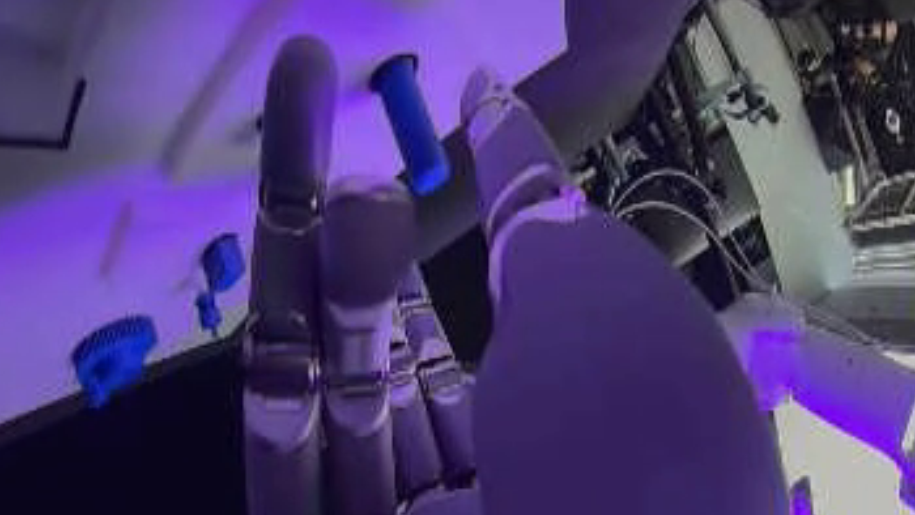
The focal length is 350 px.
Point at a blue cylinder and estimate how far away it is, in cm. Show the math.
Pixel: (393, 82)
Edge pixels: (389, 58), (431, 190)
Size in pixels = √((431 - 389)² + (190 - 58)²) = 139 px
Physical size ≈ 4.8 cm
Distance from the camera = focal length · physical size / size in pixels = 350 · 4.8 / 139 = 12.1 cm
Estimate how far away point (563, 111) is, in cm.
33.3
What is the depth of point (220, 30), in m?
0.066
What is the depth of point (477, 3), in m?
0.130
